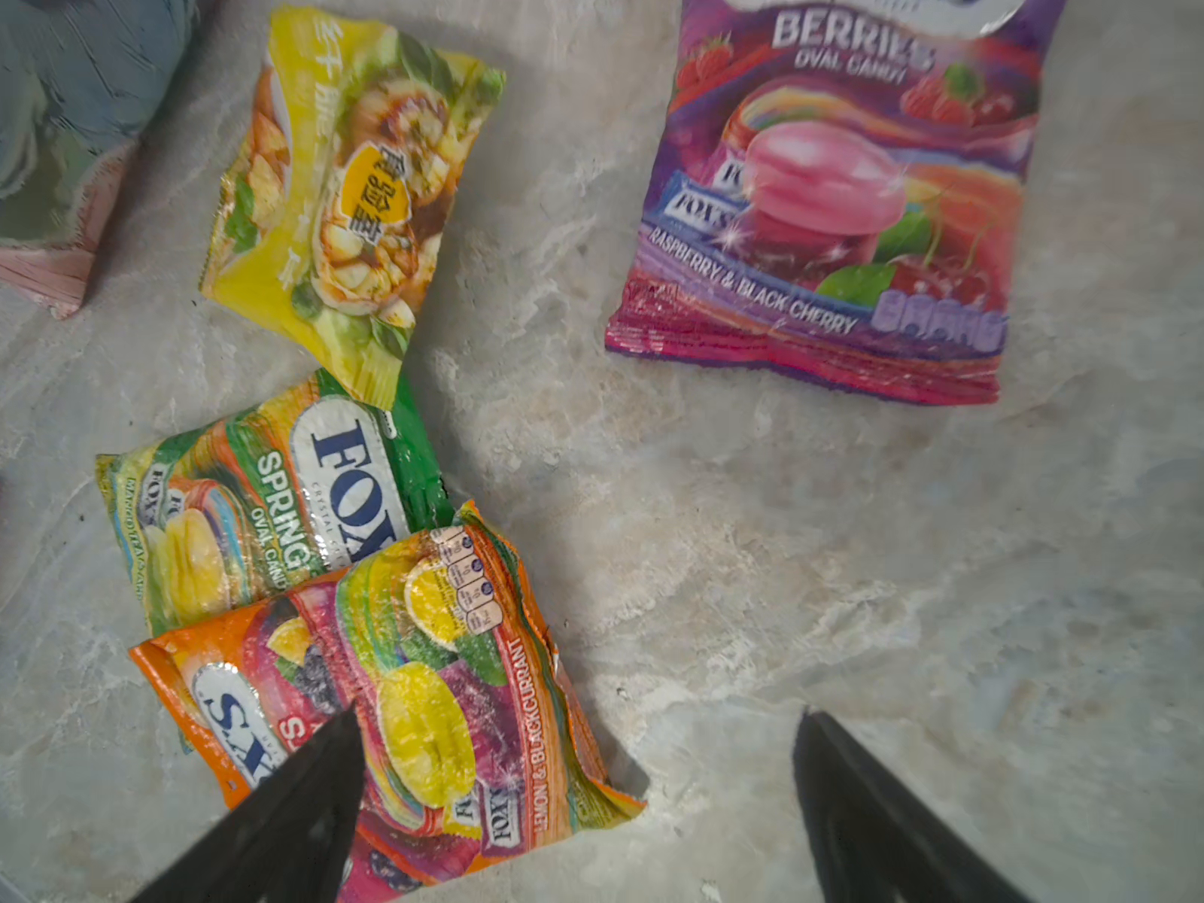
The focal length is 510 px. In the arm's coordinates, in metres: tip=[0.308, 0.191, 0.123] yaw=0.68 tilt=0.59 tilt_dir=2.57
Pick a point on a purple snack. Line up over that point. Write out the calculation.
Purple snack: pixel (828, 204)
Spot straight below the gripper: (633, 611)
Error right in the picture ≈ 0.068 m
Error up in the picture ≈ 0.130 m
Picture right, in the arm's axes = (cos(yaw), sin(yaw)) = (cos(0.68), sin(0.68)) = (0.778, 0.629)
Picture up, in the arm's axes = (-sin(yaw), cos(yaw)) = (-0.629, 0.778)
Move = error right · picture right + error up · picture up = 0.068 · (0.778, 0.629) + 0.130 · (-0.629, 0.778) = (-0.029, 0.144) m
Target = tip + move = (0.308, 0.191) + (-0.029, 0.144) = (0.279, 0.335) m
Distance to move = √((-0.029)² + 0.144²) = 0.147 m
Lined up before moving (within 0.02 m)? 0.147 ≥ 0.02, so no
